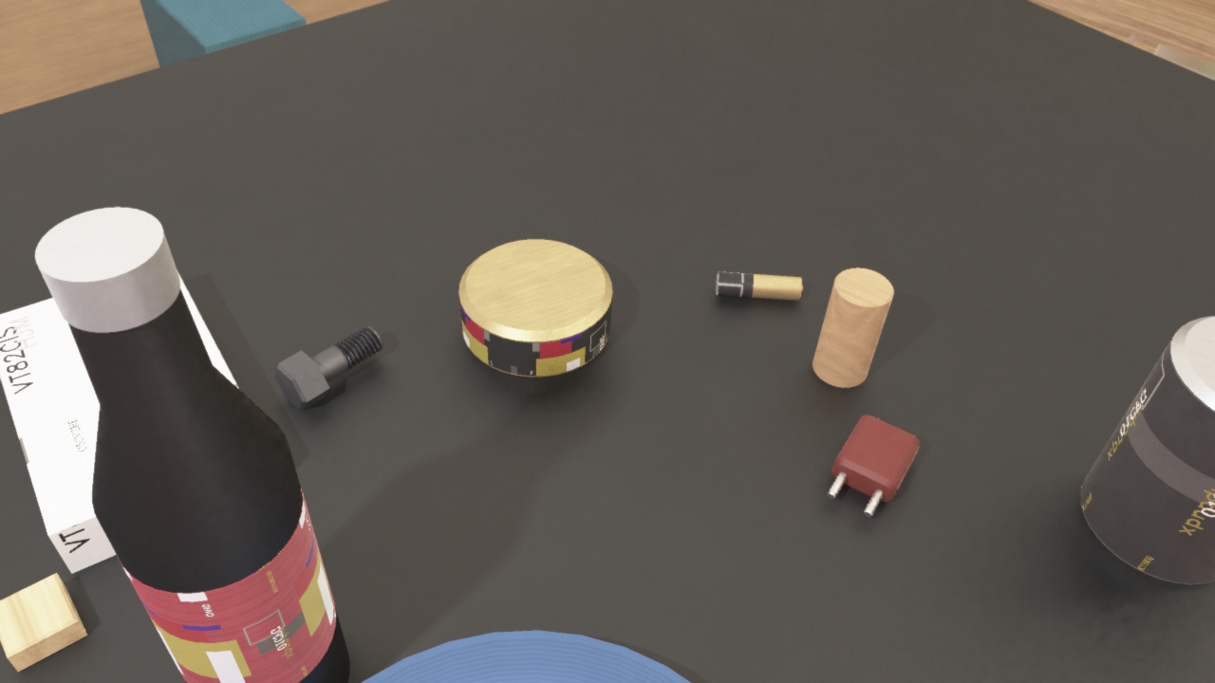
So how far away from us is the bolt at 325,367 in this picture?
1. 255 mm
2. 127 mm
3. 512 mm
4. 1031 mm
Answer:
3.
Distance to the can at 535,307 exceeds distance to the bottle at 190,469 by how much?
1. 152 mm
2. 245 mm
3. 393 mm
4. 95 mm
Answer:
2.
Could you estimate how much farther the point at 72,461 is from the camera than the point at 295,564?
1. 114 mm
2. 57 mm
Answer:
1.
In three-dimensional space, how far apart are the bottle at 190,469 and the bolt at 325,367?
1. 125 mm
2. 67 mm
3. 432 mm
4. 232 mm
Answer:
4.
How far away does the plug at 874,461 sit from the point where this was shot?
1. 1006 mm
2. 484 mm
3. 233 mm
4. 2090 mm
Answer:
2.
